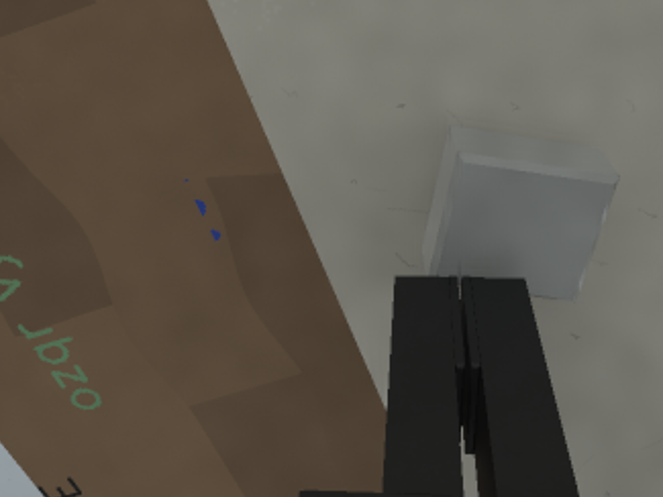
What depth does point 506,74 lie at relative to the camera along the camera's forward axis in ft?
0.459

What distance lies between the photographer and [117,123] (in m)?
0.151

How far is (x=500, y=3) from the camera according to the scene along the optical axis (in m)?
0.132

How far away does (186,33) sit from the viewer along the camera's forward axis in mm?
140

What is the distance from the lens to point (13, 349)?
0.608 feet

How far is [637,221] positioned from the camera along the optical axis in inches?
6.14

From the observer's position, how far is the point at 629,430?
190mm

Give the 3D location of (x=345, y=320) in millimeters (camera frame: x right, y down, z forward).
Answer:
(4, 18, 176)

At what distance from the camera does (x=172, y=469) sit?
206 mm

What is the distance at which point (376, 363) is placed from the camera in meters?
0.181
